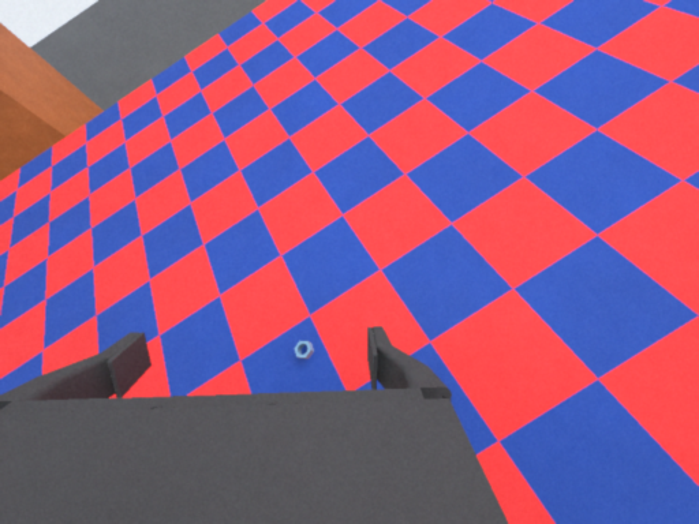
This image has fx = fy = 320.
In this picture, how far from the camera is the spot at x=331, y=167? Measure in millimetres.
about 255 millimetres
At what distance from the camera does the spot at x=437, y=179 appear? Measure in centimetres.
about 21.9 centimetres
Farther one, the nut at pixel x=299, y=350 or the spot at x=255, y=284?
the spot at x=255, y=284
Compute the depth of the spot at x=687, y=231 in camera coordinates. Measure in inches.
about 6.3 inches
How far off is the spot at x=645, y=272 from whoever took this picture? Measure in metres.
about 0.159 metres
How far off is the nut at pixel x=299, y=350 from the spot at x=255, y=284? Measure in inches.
about 2.5 inches
